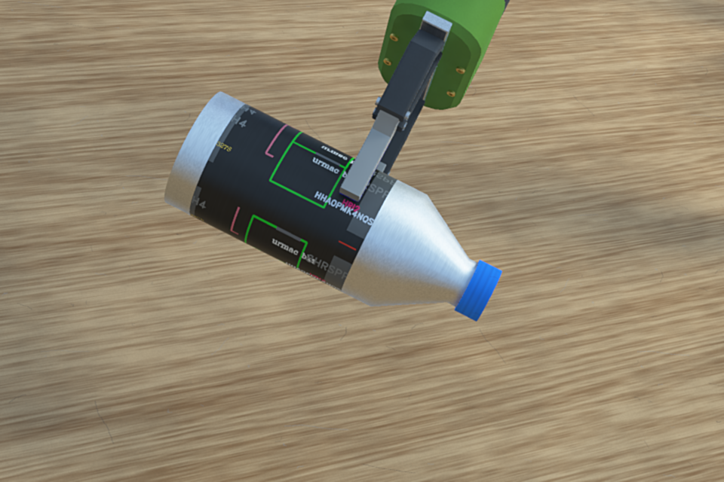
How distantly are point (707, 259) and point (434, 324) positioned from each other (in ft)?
0.82

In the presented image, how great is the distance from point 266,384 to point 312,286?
0.11 m

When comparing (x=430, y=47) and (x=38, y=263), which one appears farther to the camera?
(x=38, y=263)

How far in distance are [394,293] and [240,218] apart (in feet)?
0.29

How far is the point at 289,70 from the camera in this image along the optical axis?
1.15 metres

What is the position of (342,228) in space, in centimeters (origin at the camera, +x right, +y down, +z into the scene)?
(-1.0, -0.6, 71.4)

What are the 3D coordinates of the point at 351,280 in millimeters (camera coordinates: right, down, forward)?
(-5, 20, 724)

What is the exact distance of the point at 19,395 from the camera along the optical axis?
78.0 centimetres

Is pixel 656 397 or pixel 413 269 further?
pixel 656 397

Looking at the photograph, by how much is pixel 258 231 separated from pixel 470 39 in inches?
5.80

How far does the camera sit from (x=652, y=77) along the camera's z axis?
4.186ft

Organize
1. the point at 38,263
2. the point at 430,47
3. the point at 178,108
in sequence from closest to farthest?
1. the point at 430,47
2. the point at 38,263
3. the point at 178,108

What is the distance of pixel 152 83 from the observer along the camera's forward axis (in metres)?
1.09

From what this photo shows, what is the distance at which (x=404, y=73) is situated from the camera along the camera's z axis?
705mm

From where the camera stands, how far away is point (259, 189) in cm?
71.6

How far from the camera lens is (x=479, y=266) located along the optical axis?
2.407 feet

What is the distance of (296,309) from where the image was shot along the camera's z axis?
0.89 meters

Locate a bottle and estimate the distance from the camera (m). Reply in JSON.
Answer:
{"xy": [317, 223], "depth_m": 0.715}
